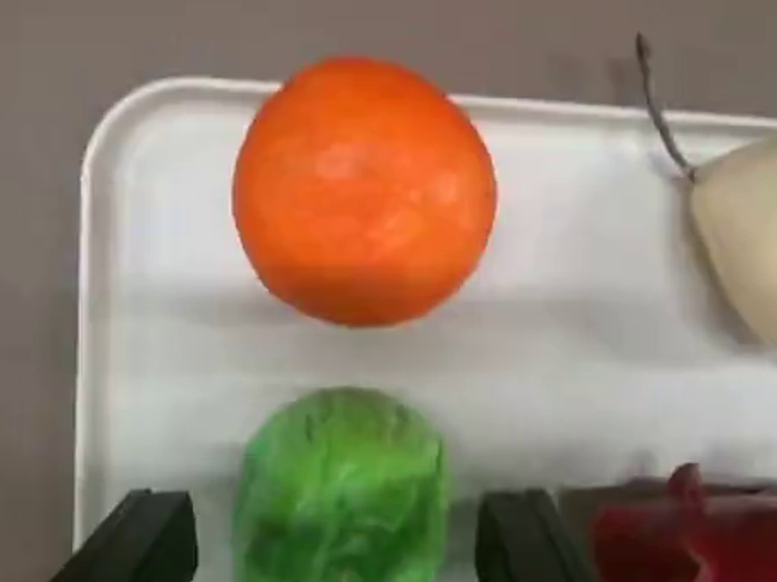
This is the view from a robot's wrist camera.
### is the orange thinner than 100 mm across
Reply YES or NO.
YES

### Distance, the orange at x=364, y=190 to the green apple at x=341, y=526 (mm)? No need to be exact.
84 mm

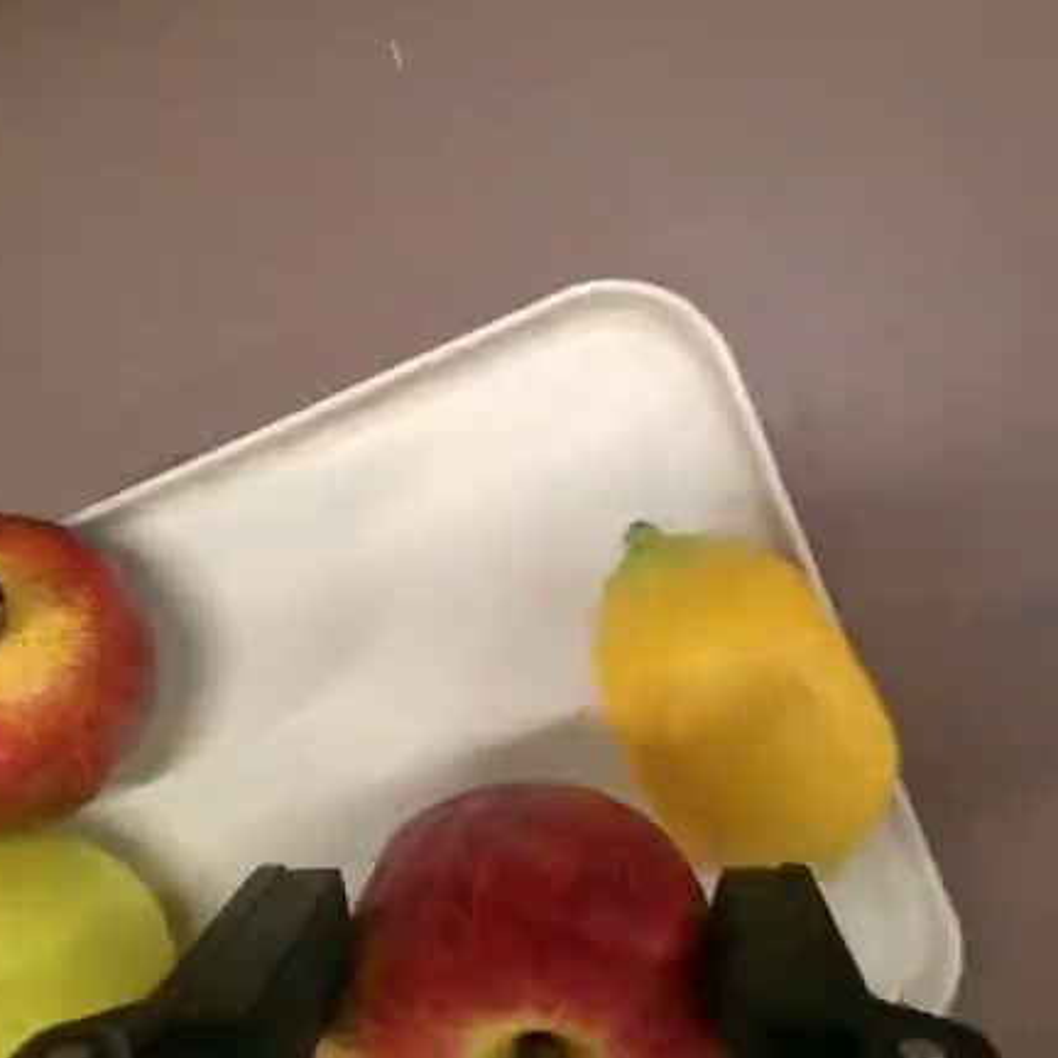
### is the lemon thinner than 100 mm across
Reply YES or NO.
YES

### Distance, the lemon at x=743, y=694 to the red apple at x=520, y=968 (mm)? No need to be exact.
88 mm

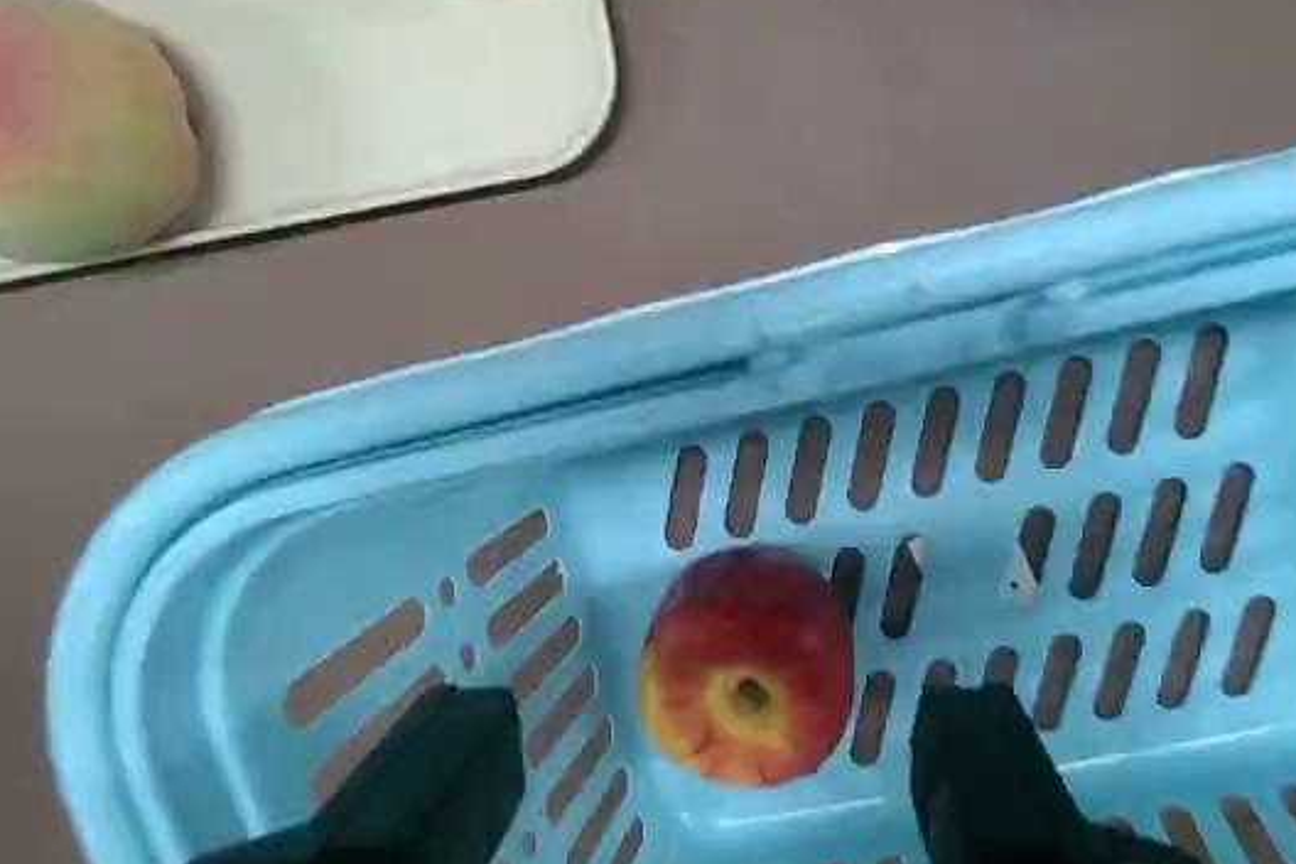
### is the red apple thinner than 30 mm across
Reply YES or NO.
NO

